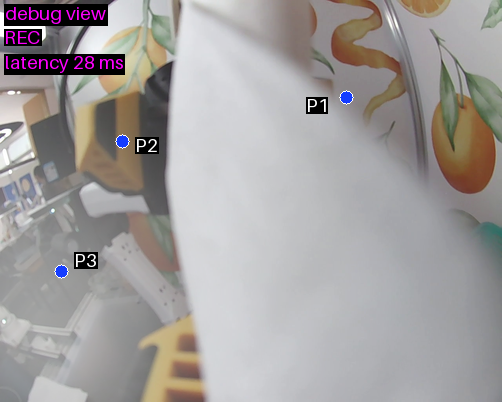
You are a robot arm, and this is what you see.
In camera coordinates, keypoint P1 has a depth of 65 cm.
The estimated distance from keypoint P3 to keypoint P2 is 401 cm.
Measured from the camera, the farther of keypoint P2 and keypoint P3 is keypoint P3.
